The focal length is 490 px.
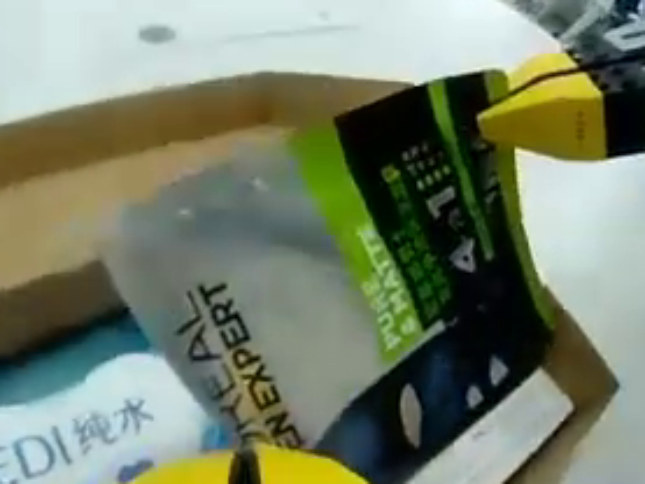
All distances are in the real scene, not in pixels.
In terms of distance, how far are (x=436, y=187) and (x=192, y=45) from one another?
367 millimetres

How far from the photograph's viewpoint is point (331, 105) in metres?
0.311

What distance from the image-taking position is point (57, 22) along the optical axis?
43.0cm

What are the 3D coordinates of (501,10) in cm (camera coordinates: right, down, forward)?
(34.3, -41.6, 79.3)

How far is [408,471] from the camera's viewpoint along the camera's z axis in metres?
0.158

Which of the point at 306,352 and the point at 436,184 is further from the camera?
the point at 436,184

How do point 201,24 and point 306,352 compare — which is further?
point 201,24

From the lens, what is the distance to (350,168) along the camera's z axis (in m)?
0.148

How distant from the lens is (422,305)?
0.524 feet

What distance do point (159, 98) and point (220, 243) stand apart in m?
0.216

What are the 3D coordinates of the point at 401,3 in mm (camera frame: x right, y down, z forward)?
(126, -347, 660)

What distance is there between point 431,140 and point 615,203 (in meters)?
0.395

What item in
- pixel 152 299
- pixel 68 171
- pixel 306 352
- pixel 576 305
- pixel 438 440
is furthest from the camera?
pixel 576 305

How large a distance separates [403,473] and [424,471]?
0.63 inches

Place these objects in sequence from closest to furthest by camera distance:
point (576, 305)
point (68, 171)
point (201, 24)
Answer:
point (68, 171), point (576, 305), point (201, 24)

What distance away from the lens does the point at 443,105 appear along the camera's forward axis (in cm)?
17.1

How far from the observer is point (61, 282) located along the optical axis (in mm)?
161

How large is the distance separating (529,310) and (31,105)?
377 mm

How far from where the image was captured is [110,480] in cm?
15.9

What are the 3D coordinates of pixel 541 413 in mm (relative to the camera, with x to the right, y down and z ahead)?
(100, 75, 196)

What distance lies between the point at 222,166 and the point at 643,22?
192 mm

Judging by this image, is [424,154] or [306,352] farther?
[424,154]

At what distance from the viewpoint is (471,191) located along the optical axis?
0.176 m
